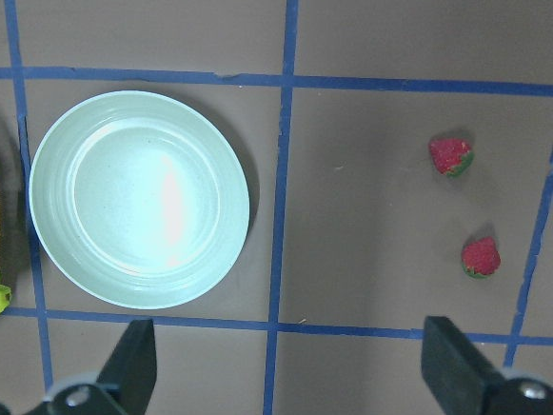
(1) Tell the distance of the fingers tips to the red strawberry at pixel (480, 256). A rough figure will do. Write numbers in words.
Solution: Two hundred ninety-eight millimetres
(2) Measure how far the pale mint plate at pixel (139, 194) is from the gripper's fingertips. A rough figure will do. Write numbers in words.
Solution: Two hundred eighty-two millimetres
